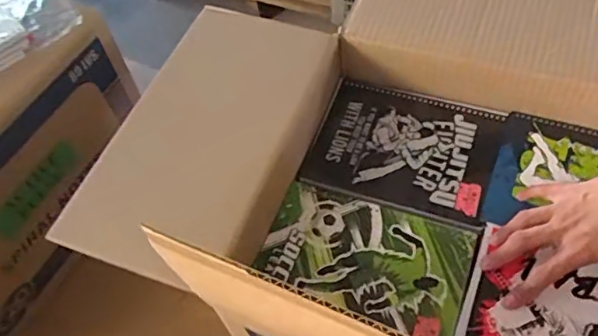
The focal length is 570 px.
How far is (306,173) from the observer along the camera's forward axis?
0.625m

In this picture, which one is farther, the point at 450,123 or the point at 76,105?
the point at 76,105

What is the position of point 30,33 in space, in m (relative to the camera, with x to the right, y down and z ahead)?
(-0.317, -0.159, 0.680)

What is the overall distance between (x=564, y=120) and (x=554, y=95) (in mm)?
40

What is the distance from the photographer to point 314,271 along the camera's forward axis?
1.831ft

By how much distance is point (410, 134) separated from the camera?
64.1 centimetres

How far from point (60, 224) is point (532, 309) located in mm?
445

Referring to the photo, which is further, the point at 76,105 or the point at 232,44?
the point at 76,105

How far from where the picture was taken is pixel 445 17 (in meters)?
0.660

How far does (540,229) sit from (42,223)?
0.617 meters

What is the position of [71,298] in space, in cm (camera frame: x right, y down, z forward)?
(-34.0, 19.4, 86.2)

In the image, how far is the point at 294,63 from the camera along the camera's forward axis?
2.206ft

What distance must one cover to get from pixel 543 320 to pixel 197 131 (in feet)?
1.345

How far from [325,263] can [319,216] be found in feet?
0.175

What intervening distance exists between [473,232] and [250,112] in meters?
0.290

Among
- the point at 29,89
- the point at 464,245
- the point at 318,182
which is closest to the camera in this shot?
the point at 464,245

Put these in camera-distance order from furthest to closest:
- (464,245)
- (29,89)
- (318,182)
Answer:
(29,89) → (318,182) → (464,245)

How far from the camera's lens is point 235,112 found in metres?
0.673

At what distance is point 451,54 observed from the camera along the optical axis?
0.622m

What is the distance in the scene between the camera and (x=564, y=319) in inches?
19.87

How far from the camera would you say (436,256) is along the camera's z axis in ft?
1.825

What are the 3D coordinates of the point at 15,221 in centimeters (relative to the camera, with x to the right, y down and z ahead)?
(-35.9, 6.7, 73.2)

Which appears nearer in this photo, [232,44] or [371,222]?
[371,222]
